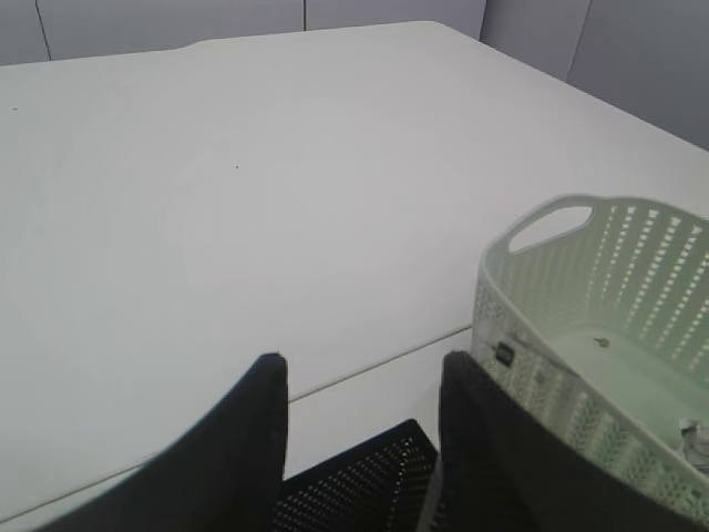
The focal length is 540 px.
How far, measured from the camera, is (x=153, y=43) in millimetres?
860

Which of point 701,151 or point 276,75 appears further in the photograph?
point 276,75

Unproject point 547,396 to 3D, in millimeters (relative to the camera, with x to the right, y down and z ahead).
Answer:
(79, 61, 226)

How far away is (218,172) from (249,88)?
0.650 ft

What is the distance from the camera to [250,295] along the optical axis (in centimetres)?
36.5

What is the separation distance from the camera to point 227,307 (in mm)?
354

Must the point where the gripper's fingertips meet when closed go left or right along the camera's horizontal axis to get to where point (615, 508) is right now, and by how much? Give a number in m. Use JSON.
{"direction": "right", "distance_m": 0.029}

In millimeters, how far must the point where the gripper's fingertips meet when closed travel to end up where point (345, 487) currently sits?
53

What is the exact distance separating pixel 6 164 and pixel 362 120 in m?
0.34

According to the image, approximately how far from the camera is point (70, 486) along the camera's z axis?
25.5 centimetres

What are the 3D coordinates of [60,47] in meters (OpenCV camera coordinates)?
(-0.431, -0.294, 0.806)

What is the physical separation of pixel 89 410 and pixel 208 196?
21.1 cm

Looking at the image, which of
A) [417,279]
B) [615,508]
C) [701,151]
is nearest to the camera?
[615,508]

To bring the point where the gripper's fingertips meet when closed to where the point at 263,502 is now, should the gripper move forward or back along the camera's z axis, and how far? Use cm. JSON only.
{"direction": "back", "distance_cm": 2.5}

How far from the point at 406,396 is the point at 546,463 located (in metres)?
0.24

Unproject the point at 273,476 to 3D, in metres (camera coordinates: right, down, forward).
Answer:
(-0.015, 0.043, 0.103)

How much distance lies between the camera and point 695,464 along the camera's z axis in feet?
0.84

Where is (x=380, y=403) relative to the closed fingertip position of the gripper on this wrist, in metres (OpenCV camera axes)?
(0.012, 0.055, 0.182)

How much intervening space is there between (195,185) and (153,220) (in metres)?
0.06

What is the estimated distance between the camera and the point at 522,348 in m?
0.23

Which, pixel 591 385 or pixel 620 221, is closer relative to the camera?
pixel 591 385

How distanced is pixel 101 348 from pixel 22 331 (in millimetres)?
50

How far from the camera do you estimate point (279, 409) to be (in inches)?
4.21

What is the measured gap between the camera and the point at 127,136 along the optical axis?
526 millimetres

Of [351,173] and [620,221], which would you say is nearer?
[620,221]

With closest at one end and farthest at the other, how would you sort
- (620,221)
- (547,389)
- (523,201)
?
1. (547,389)
2. (620,221)
3. (523,201)

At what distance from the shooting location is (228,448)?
3.17 inches
